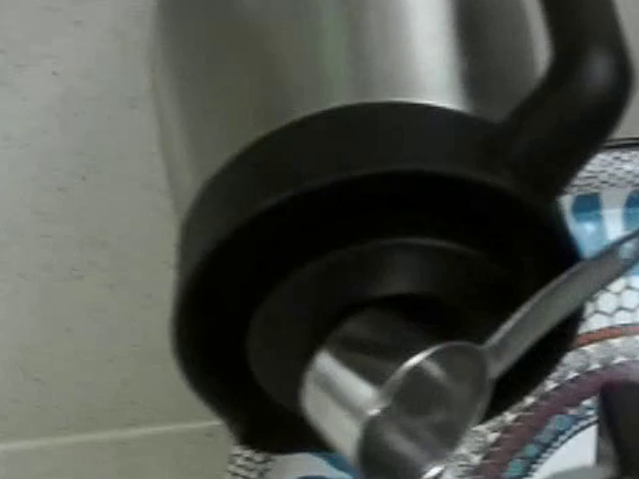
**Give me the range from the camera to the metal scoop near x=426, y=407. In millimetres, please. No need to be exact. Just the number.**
288

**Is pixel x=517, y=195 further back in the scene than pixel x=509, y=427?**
No

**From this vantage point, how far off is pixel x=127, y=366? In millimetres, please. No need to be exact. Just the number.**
579

